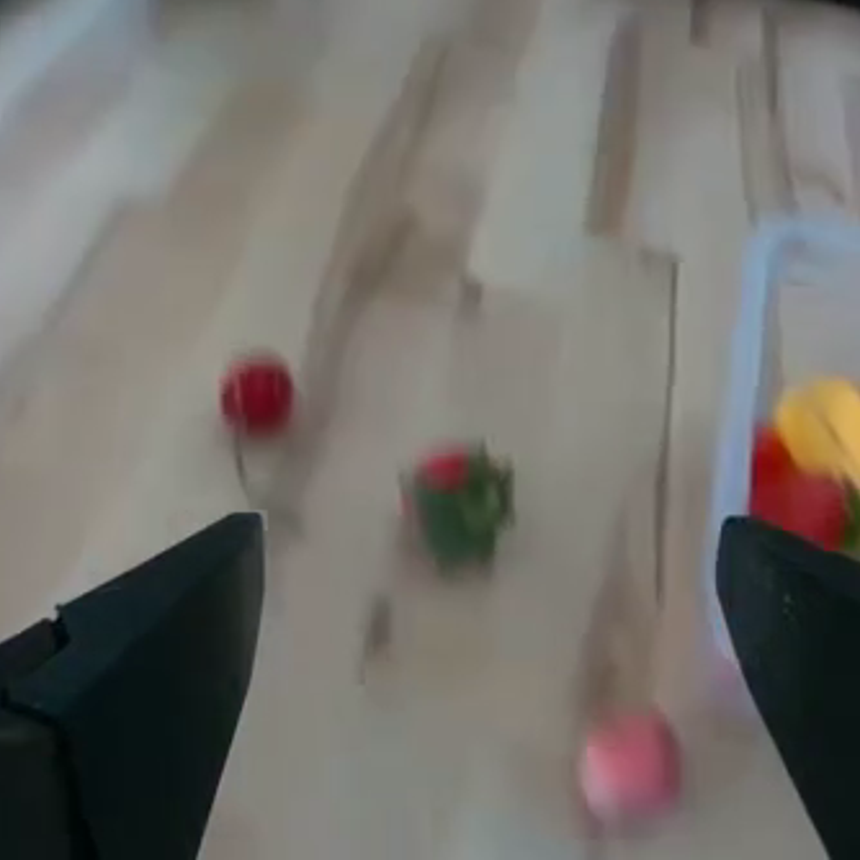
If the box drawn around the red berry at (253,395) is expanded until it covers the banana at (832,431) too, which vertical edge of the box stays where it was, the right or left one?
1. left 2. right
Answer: 1. left
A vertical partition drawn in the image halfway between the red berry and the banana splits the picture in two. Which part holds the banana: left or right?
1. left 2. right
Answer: 2. right
